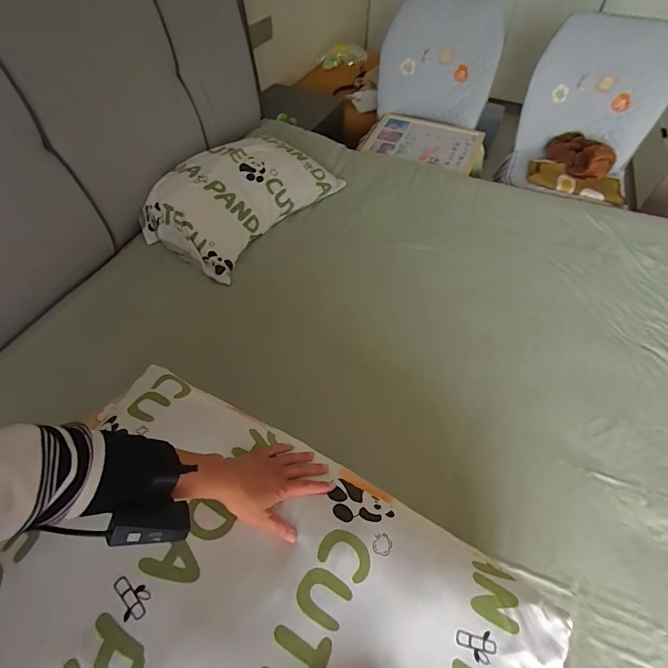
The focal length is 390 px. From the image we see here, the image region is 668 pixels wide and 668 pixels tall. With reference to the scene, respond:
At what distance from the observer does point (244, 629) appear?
41.7 cm

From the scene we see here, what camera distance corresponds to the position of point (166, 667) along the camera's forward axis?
0.391 m

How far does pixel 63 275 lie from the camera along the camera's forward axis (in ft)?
3.460

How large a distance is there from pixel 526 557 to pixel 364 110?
191.5cm

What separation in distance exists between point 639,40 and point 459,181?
0.697 metres

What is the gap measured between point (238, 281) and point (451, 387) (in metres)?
0.622

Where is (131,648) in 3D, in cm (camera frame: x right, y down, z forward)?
(-20.5, 31.7, 39.6)

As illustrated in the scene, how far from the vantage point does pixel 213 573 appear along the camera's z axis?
446 mm

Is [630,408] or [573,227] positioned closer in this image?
[630,408]

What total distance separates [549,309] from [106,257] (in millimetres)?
1205

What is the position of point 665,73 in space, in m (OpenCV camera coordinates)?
(1.099, -0.863, 1.301)

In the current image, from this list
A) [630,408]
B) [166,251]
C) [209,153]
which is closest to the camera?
[630,408]

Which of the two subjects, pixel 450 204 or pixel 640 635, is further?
pixel 450 204

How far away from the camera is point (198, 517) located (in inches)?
18.83

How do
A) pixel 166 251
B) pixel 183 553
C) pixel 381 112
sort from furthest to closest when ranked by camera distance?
pixel 381 112 → pixel 166 251 → pixel 183 553

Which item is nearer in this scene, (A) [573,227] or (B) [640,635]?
(B) [640,635]

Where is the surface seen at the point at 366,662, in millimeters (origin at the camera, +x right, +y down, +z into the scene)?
(35, 346, 413)

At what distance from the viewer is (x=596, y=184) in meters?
1.373

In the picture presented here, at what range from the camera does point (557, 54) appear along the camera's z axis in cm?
136.6

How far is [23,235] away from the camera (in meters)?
1.013

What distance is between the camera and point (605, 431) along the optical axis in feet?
2.722

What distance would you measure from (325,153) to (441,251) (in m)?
0.641

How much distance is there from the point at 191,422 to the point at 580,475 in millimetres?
744
